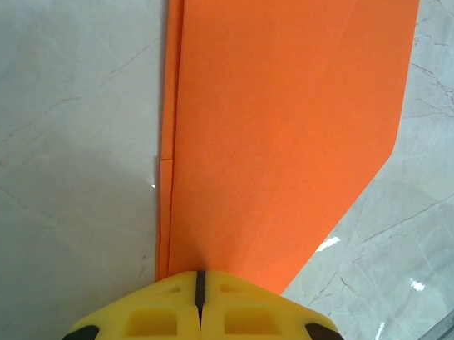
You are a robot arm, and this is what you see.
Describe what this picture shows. A yellow gripper is at the near end of a flat, folded orange sheet, possibly paper, lying on a pale grey marbled surface.
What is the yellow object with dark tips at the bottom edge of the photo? It looks like the jaws of the gripper that carries the camera.
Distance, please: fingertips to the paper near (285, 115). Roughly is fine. Around 6 cm, I'd say.
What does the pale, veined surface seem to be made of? Marble or marble-look tile
